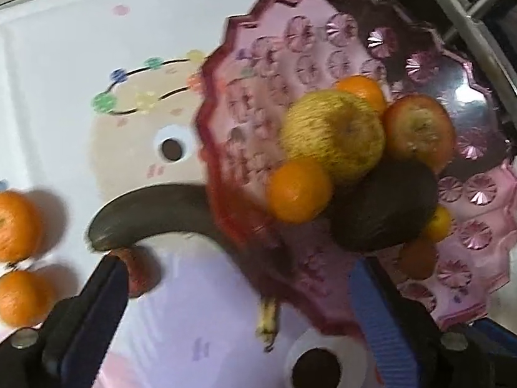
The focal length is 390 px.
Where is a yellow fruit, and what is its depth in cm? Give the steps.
Location: (332, 128)
Edge pixels: (289, 109), (379, 158)
Apparent span = sqrt((379 - 289)^2 + (158 - 109)^2) = 102 px
Physical span ≈ 6.8 cm
Distance = focal length * physical span / apparent span = 390 * 6.8 / 102 = 26.0 cm
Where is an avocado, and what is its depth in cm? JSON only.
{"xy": [391, 204], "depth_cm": 22.7}
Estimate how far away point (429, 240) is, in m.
0.242
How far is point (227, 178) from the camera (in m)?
0.210
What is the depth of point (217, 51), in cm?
22.9
